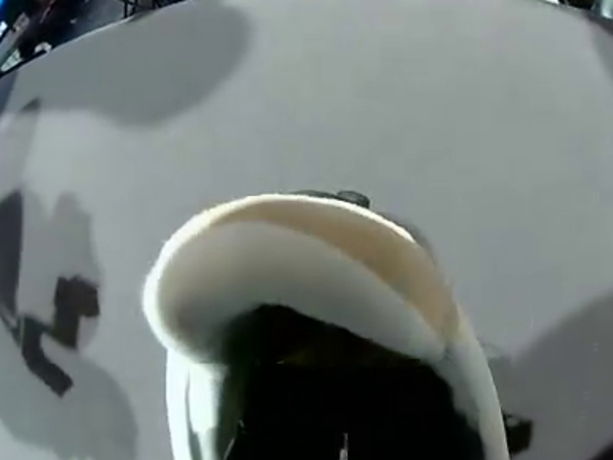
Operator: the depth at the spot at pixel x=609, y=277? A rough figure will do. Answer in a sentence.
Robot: The z-distance from the camera to the spot at pixel x=609, y=277 is 12 centimeters.
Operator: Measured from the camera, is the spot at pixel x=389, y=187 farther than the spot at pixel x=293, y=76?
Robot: no
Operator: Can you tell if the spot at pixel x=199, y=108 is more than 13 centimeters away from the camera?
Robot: yes
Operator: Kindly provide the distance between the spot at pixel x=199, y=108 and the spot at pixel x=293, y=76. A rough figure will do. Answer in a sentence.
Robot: The Euclidean distance from the spot at pixel x=199, y=108 to the spot at pixel x=293, y=76 measures 6 centimeters.
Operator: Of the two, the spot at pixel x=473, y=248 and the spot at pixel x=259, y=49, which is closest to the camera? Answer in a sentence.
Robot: Of the two, the spot at pixel x=473, y=248 and the spot at pixel x=259, y=49, the one nearest the camera is the spot at pixel x=473, y=248.
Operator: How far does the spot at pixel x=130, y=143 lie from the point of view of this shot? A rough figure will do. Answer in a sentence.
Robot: From the viewpoint of this photo, the spot at pixel x=130, y=143 is 20 centimeters away.
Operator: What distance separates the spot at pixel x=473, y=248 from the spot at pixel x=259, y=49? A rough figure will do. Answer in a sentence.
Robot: The actual distance between the spot at pixel x=473, y=248 and the spot at pixel x=259, y=49 is close to 18 centimeters.
